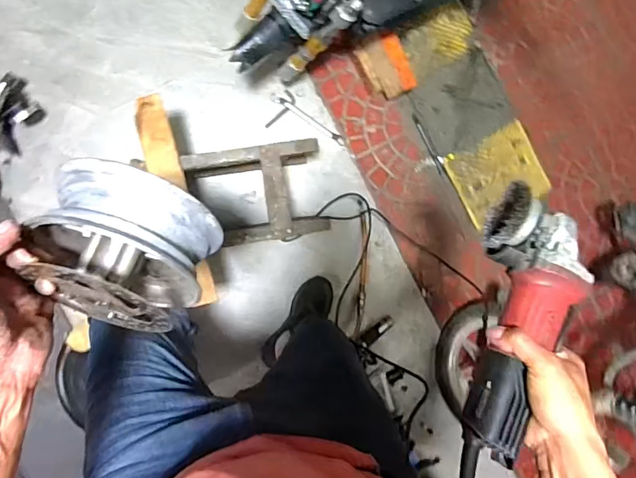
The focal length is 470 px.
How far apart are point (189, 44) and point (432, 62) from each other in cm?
71.9

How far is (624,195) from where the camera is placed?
1.529 m

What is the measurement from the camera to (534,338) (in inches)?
20.32

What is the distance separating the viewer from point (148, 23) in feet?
4.105

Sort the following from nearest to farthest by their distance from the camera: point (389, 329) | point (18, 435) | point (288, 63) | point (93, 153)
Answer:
point (18, 435), point (288, 63), point (93, 153), point (389, 329)

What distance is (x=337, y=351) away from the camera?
2.925 ft

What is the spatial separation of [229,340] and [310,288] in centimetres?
27.3

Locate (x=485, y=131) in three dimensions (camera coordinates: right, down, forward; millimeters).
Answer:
(521, -339, 1469)

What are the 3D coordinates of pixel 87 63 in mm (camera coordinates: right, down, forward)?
(-653, -496, 1240)

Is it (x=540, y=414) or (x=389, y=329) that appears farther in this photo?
(x=389, y=329)

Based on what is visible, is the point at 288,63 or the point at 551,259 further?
the point at 288,63

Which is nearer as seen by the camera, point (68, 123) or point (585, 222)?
point (68, 123)

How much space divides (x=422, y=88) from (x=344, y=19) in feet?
1.817

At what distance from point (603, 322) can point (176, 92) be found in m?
1.502

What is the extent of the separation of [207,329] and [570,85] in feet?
4.443

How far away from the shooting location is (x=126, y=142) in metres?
1.268

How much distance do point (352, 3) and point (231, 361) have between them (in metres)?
0.972

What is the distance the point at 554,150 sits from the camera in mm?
1526

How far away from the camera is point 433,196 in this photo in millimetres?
1411

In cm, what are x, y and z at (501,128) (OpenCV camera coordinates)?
(57.8, -35.2, 148.5)

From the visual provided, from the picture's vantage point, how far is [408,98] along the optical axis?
4.543ft

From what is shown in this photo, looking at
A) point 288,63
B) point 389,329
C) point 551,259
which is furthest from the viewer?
point 389,329

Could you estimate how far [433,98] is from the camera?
4.580ft
